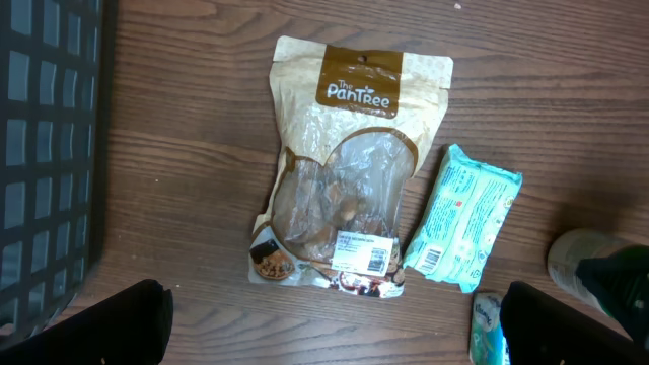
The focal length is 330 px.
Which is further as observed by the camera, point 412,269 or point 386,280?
point 412,269

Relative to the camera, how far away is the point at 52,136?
0.689 feet

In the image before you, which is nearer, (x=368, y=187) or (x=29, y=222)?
(x=29, y=222)

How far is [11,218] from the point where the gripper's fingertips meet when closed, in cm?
20.0

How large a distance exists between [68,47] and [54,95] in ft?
0.116

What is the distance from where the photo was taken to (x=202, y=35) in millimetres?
298

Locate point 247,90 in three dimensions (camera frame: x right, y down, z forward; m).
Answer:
(-0.073, -0.086, 0.305)

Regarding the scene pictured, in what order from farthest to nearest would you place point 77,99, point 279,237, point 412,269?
point 412,269 > point 279,237 > point 77,99

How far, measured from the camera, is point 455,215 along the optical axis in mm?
298

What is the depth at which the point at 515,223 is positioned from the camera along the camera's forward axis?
328 millimetres

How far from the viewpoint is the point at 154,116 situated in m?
0.305

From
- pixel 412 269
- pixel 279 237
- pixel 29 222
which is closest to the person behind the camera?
pixel 29 222

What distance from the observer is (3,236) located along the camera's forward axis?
0.595ft

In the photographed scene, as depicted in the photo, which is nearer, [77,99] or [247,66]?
[77,99]

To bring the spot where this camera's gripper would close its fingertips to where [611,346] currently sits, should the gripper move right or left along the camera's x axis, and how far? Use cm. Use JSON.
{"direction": "right", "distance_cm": 5.3}

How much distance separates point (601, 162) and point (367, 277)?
0.852 ft

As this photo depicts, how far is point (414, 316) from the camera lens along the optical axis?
337 mm

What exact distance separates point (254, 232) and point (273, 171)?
2.35 inches

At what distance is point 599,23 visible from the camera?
1.012ft

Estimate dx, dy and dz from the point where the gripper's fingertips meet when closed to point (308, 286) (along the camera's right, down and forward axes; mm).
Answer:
(-17, 69, 234)

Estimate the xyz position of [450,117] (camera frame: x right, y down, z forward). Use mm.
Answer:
(119, -63, 313)

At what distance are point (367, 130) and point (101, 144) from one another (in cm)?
24.1

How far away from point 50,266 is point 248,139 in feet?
0.578

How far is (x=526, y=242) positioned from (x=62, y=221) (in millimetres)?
405

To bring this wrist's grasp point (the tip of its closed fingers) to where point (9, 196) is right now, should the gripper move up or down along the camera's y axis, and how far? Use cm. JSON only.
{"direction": "up", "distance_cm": 2.7}

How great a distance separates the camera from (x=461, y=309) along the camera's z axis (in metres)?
0.337

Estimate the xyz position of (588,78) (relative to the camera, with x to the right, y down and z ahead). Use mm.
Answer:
(252, -101, 313)
